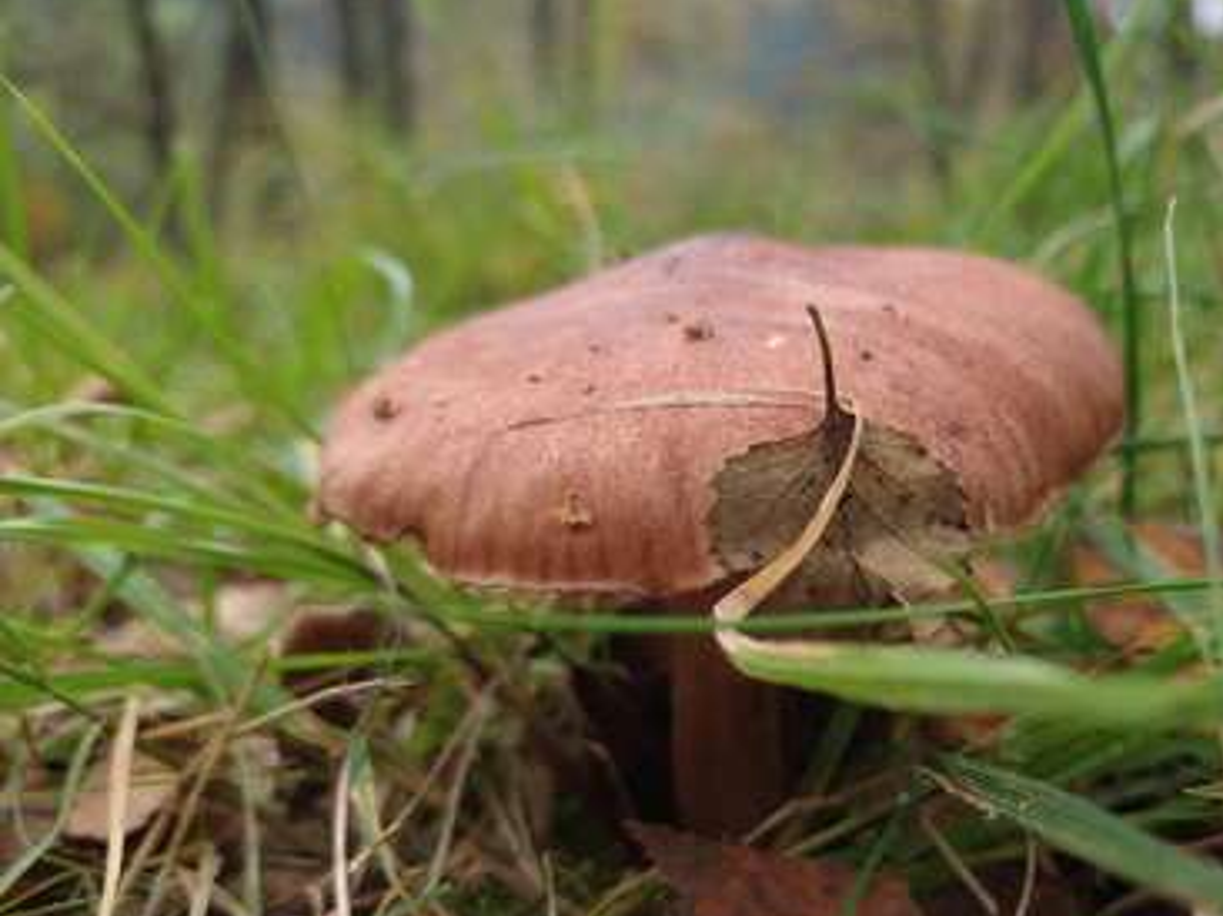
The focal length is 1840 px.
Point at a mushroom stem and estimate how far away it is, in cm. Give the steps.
Location: (723, 740)
Opposite edges: (703, 636), (740, 834)
Span in pixels = sqrt((740 - 703)^2 + (834 - 636)^2) = 201 px
Actual span ≈ 2.5 cm
Depth = focal length * actual span / span in pixels = 1840 * 2.5 / 201 = 22.9 cm
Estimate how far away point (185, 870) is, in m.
0.209
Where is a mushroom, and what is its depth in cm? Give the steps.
Location: (726, 449)
Opposite edges: (325, 509), (1114, 382)
Span in pixels = sqrt((1114 - 325)^2 + (509 - 382)^2) = 799 px
Actual span ≈ 8.3 cm
Depth = focal length * actual span / span in pixels = 1840 * 8.3 / 799 = 19.1 cm
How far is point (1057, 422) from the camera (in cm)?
20.3
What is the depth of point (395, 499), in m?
0.194
